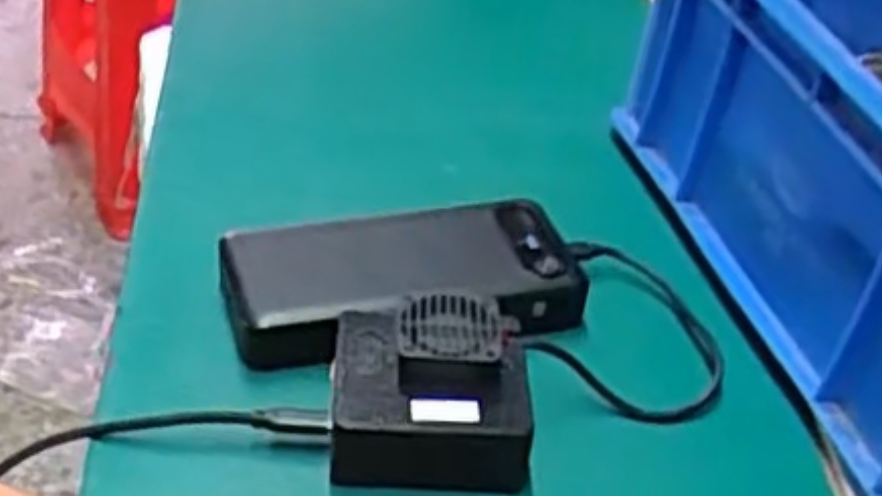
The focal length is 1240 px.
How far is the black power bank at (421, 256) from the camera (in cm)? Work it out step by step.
Edges: (224, 311), (579, 265)
True span ≈ 16.1 cm
Span in pixels = √((579 - 224)² + (311 - 265)²) = 358 px
Distance = focal length · true span / span in pixels = 1240 · 16.1 / 358 = 55.8 cm
